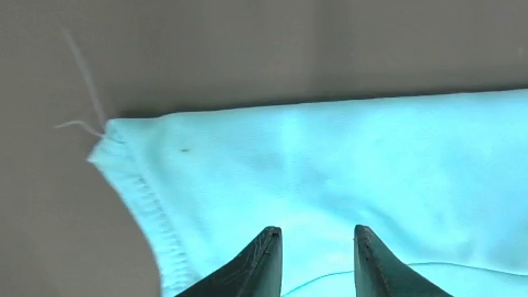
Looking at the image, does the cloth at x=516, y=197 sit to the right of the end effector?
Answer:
yes
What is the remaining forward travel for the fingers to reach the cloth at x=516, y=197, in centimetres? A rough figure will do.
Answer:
6 centimetres
